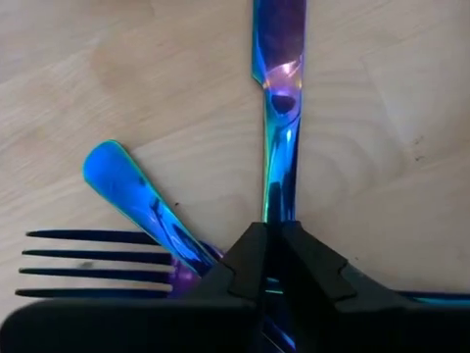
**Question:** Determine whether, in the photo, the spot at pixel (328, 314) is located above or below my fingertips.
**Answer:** The spot at pixel (328, 314) appears below the fingertips in the photo.

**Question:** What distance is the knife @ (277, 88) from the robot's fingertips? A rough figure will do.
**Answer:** That's about 5 cm.

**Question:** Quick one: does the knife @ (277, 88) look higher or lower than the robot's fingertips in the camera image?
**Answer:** The knife @ (277, 88) is higher in the camera image.

